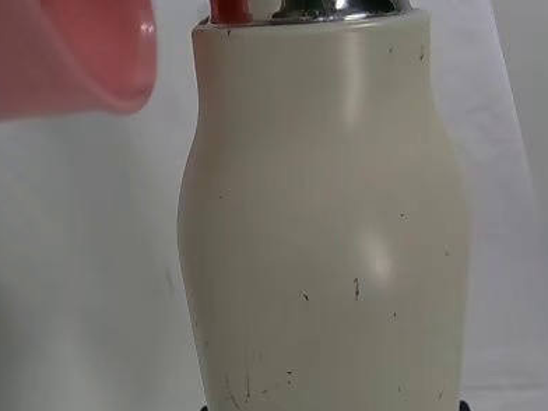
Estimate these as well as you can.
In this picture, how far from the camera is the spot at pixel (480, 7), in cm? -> roughly 58 centimetres
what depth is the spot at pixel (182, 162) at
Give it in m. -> roughly 0.44 metres
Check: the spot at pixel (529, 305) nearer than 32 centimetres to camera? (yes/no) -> no
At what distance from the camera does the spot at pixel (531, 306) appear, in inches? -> roughly 20 inches
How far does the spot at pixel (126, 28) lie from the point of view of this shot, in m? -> roughly 0.14 metres
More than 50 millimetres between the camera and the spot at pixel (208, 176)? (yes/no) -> yes
